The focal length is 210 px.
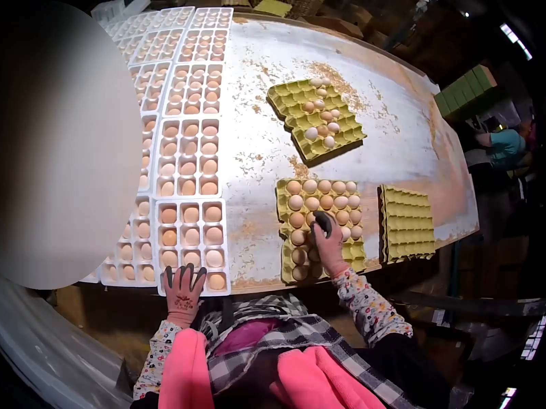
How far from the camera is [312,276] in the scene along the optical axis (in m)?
0.583

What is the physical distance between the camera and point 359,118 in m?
0.773

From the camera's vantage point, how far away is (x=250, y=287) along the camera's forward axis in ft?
1.828

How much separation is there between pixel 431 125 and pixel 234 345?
146.3 centimetres

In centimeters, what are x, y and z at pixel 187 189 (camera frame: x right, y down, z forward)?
(-22.1, -4.0, 51.1)

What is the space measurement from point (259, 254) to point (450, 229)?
3.687 feet

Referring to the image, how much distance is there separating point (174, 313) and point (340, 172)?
654mm

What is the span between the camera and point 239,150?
2.037ft

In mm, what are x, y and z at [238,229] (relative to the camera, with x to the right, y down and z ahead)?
(-95, 68, 576)

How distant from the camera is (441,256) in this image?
5.513 feet

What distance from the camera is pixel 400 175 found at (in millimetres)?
766

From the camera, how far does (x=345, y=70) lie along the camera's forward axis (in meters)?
0.819

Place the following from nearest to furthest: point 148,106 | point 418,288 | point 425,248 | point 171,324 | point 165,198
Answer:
point 171,324, point 165,198, point 148,106, point 425,248, point 418,288

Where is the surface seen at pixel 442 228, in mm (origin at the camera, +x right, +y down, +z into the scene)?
(925, 131, 857)

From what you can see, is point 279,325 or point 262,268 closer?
point 279,325

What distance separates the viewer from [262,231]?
59.2cm

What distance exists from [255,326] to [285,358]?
0.100m

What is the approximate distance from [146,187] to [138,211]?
0.074m

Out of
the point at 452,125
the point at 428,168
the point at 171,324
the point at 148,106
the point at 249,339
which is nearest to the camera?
the point at 249,339

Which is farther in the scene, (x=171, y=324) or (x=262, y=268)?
(x=262, y=268)

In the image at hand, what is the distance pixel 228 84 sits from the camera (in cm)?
65.4

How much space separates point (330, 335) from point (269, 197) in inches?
17.56
